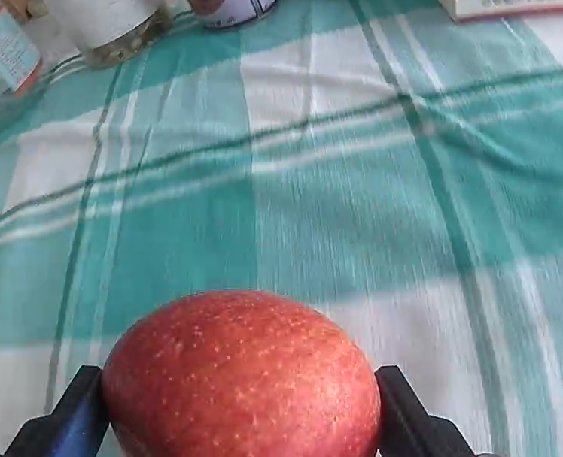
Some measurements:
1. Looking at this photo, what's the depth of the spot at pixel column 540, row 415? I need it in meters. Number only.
0.121
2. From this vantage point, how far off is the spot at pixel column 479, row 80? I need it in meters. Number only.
0.204
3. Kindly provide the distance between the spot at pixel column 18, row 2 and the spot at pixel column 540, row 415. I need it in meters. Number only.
2.795
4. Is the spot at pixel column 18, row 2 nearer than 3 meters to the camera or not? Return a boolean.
True
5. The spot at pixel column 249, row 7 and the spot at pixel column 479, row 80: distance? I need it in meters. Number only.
0.155
